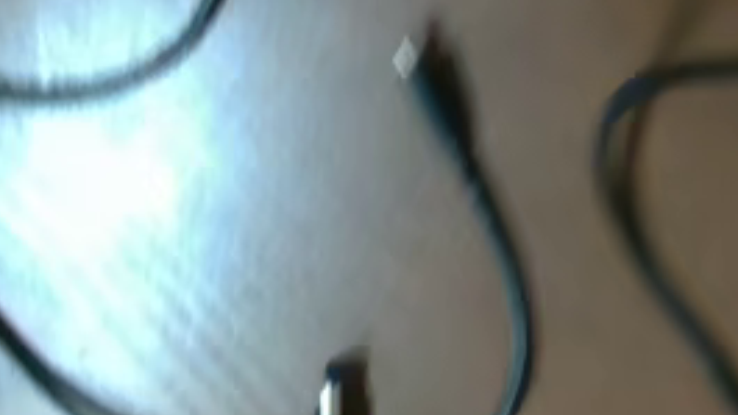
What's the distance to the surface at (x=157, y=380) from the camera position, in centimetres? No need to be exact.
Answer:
Somewhere near 28 cm.
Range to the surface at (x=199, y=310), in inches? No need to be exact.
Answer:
Approximately 11 in.
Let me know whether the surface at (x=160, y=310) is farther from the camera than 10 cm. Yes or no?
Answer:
Yes.
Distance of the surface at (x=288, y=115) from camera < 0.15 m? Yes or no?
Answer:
No.
